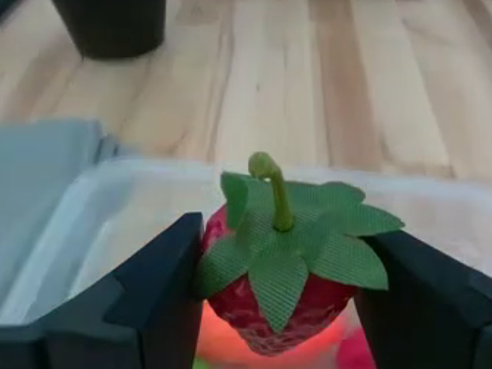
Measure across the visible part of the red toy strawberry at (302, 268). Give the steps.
Physical span: about 3.1 cm
Edges: (206, 232), (356, 289)
Span in the image = sqrt((356 - 206)^2 + (289 - 232)^2) = 160 px
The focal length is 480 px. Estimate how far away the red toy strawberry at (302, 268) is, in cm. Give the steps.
Distance = focal length * physical span / span in the image = 480 * 3.1 / 160 = 9.3 cm
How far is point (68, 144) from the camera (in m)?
0.314
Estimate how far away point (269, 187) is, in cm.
9.7
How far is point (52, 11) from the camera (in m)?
0.511
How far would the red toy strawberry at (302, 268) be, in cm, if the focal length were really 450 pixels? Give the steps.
Distance = focal length * physical span / span in the image = 450 * 3.1 / 160 = 8.7 cm
